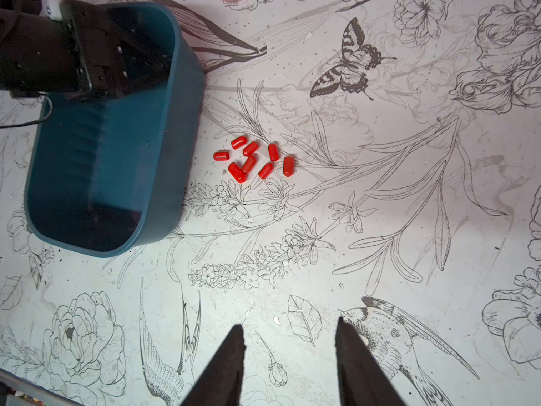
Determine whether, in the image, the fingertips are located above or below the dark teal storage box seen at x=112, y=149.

below

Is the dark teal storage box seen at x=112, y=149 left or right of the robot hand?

left

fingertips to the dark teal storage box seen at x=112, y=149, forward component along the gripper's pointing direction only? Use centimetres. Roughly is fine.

25

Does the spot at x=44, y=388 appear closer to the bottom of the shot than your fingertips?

yes

